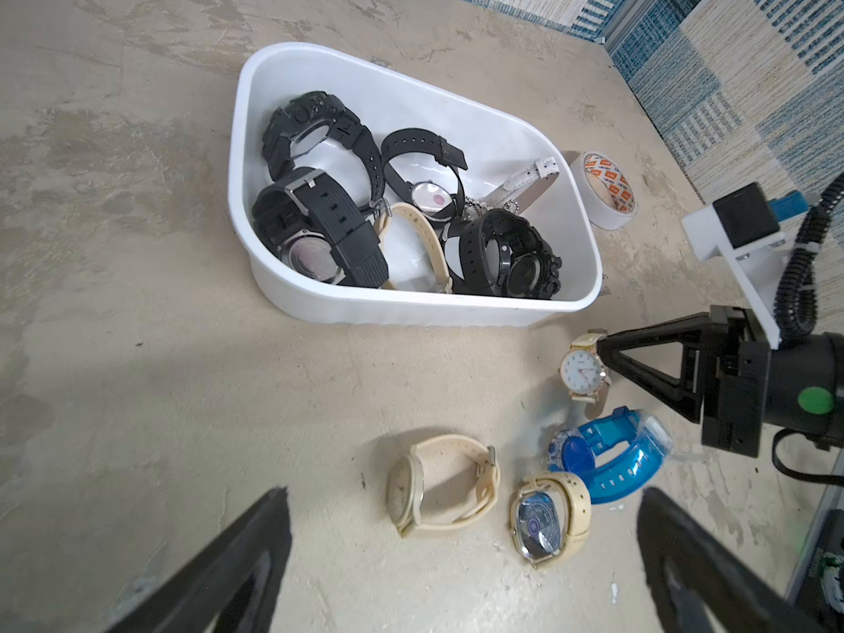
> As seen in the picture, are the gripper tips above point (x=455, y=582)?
yes
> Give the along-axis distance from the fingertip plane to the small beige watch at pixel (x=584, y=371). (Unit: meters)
about 0.162 meters
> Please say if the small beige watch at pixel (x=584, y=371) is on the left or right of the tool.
right
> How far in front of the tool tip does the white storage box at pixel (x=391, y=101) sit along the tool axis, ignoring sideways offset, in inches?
about 9.2 inches
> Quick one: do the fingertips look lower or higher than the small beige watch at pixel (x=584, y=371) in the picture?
lower
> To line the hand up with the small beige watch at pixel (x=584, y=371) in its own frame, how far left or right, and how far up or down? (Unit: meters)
right by 0.090 meters; down by 0.087 meters
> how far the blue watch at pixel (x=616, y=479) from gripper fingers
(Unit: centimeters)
about 14.9 centimeters
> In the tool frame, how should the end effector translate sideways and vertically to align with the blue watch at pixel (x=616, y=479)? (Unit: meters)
right by 0.085 meters; down by 0.093 meters
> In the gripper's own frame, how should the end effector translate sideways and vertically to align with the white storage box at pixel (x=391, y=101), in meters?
left by 0.054 meters; up by 0.085 meters
